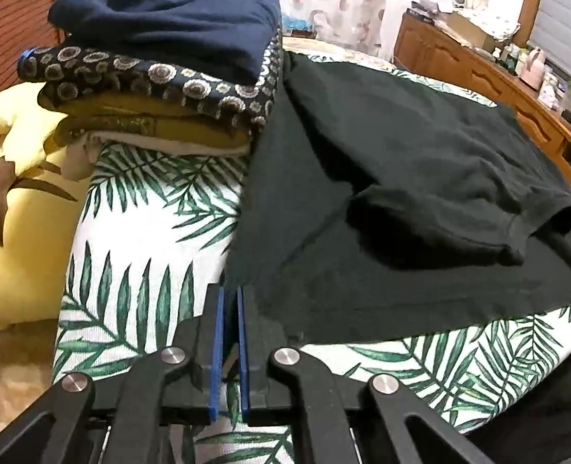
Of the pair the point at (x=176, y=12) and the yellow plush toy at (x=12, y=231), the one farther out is the yellow plush toy at (x=12, y=231).
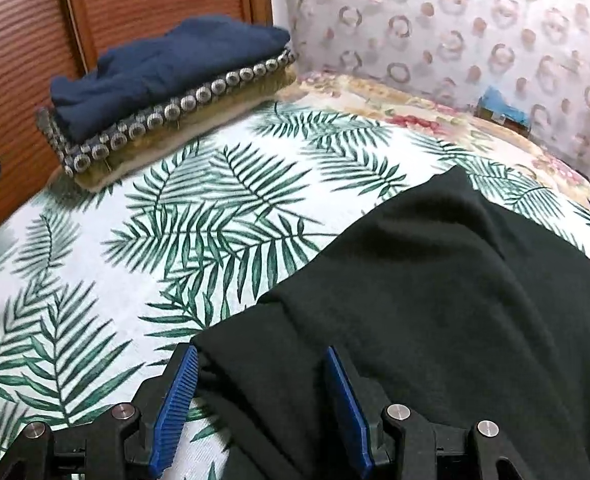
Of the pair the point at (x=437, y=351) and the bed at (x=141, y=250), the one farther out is the bed at (x=141, y=250).
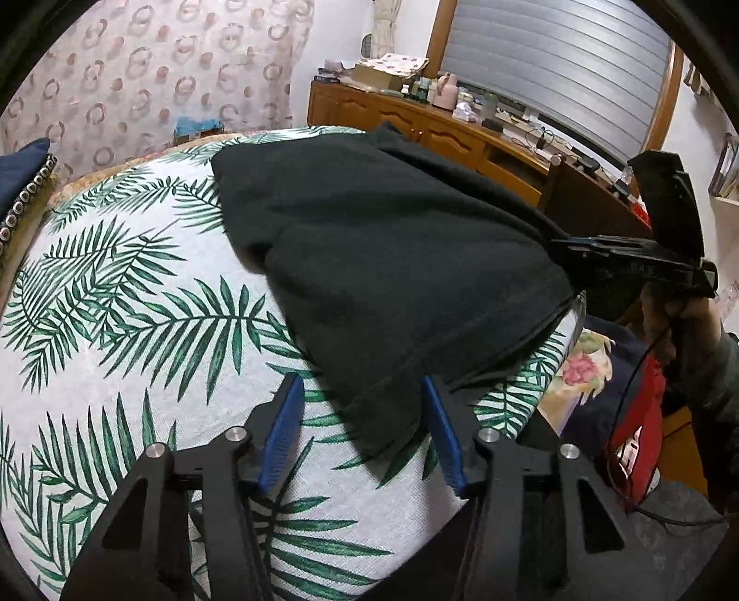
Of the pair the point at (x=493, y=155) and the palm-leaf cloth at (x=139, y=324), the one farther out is the point at (x=493, y=155).
